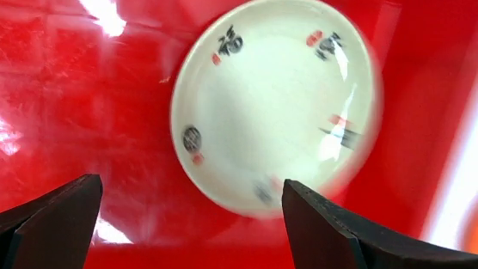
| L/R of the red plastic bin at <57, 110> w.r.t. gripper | Left. |
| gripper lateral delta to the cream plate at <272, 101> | 0.053 metres to the right. |
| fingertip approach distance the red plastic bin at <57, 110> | 0.077 metres. |
